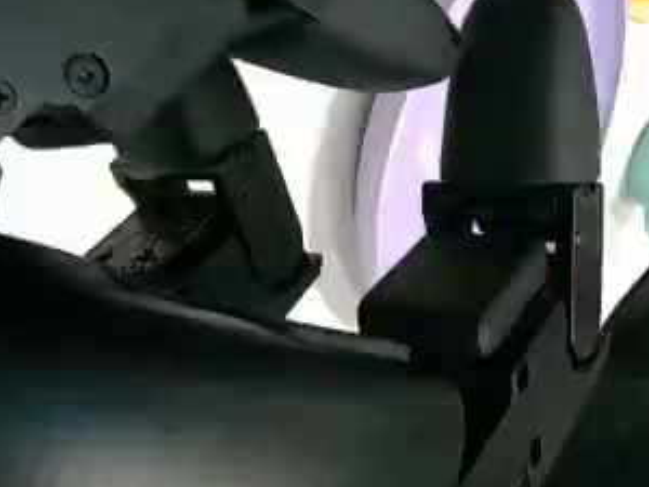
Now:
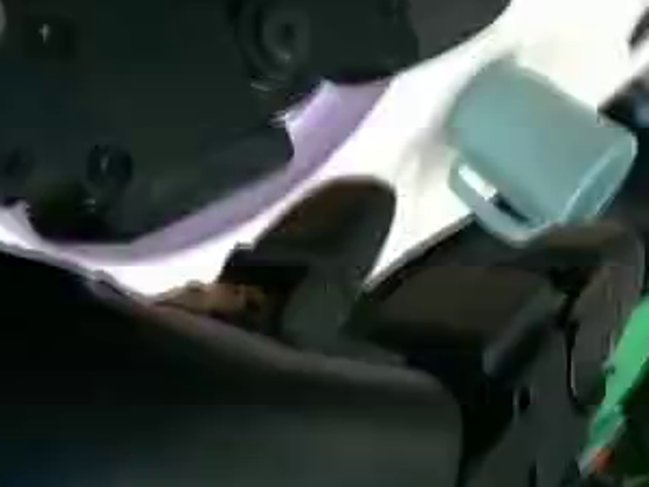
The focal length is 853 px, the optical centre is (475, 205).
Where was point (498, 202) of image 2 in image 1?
out of view
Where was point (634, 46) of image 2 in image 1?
out of view
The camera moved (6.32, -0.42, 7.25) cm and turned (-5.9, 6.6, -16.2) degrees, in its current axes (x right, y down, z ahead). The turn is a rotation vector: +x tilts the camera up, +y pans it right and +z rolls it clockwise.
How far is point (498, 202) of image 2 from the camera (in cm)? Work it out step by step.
Same point in image 1: out of view, so can't triangulate
Depth ~ 52.1 cm
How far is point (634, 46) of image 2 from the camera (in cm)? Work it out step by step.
Same point in image 1: out of view, so can't triangulate
Depth ~ 71.7 cm
